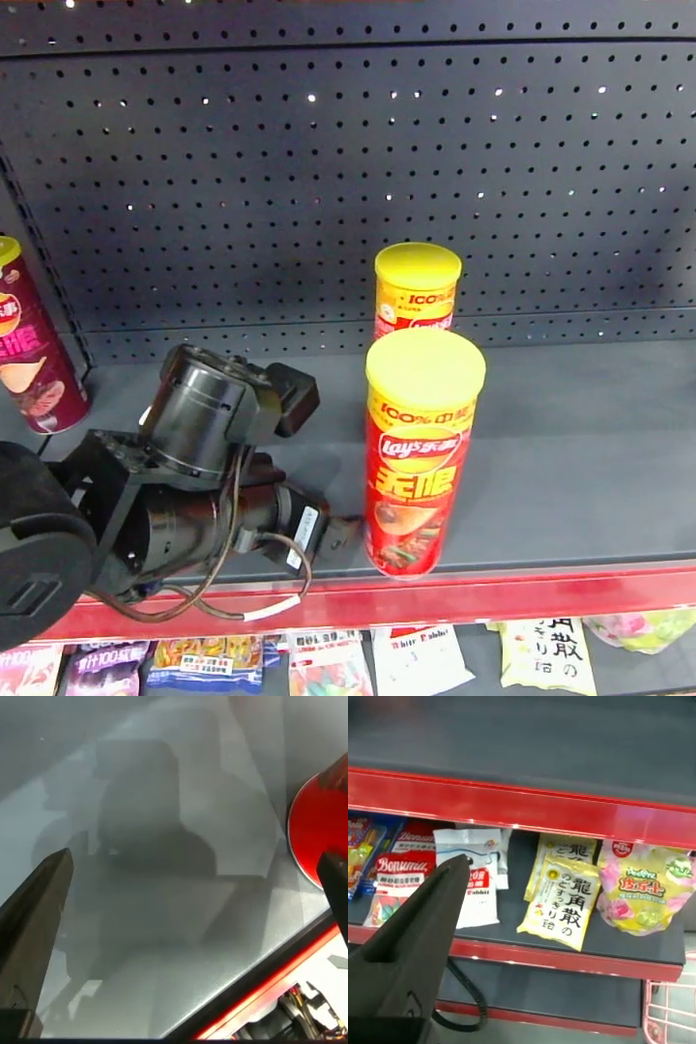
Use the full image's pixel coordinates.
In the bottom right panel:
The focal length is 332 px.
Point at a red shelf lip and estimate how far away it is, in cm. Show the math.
Location: (550, 798)
Endpoints: (537, 829), (541, 791)
Span in pixels = sqrt((541 - 537)**2 + (829 - 791)**2) = 38 px
True span ~ 3.6 cm
Distance = focal length * true span / span in pixels = 332 * 3.6 / 38 = 31.5 cm
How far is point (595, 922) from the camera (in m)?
0.688
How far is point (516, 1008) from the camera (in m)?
0.983
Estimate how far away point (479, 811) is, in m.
0.311
